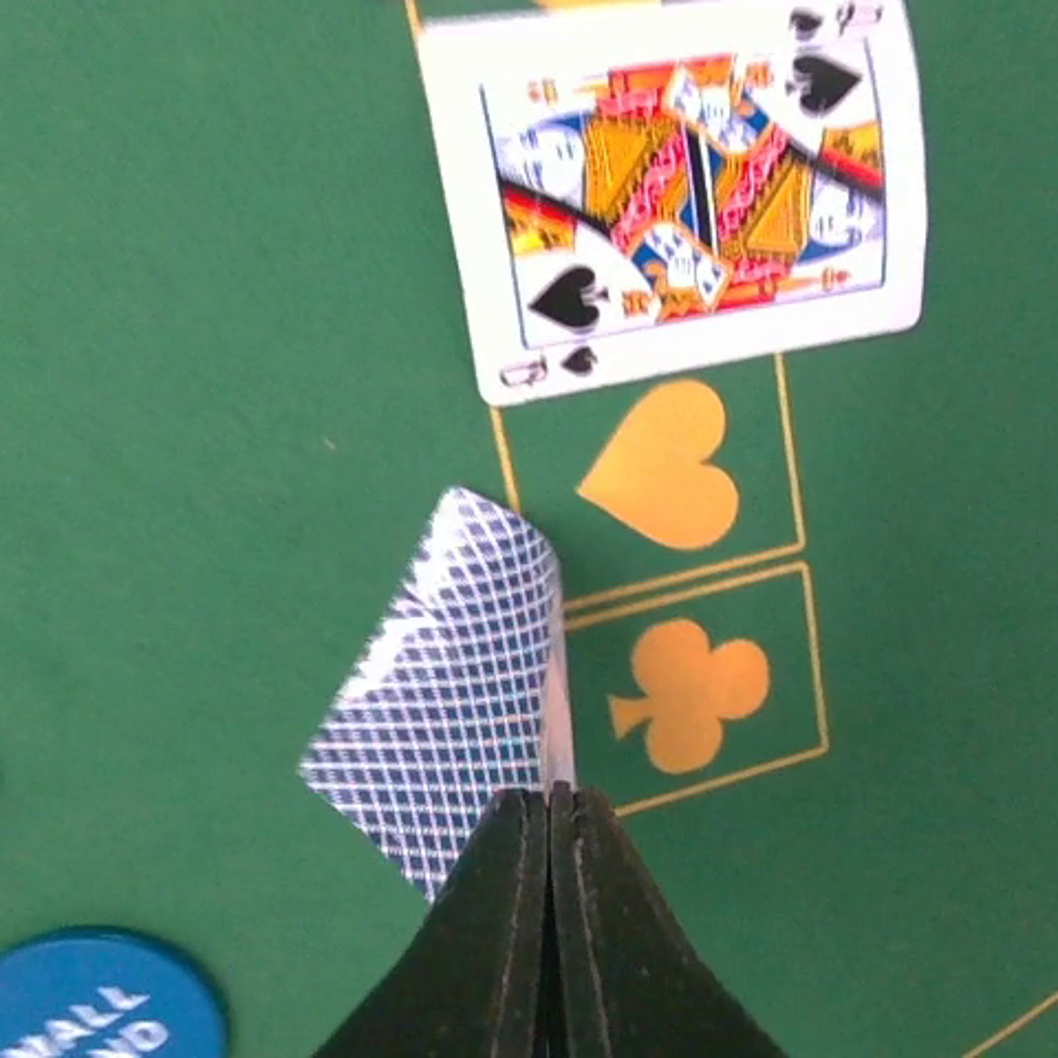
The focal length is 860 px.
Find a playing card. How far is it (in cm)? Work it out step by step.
Location: (686, 181)
Endpoints: (451, 218), (919, 134)
Size in the image = √((919 − 451)² + (218 − 134)²) = 475 px
Physical size ≈ 8.5 cm
Depth = focal length × physical size / size in the image = 860 × 8.5 / 475 = 15.4 cm
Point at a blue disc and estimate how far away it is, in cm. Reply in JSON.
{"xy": [84, 990], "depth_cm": 15.4}
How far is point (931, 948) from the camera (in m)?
0.198
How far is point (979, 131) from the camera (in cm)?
16.0
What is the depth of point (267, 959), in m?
0.165
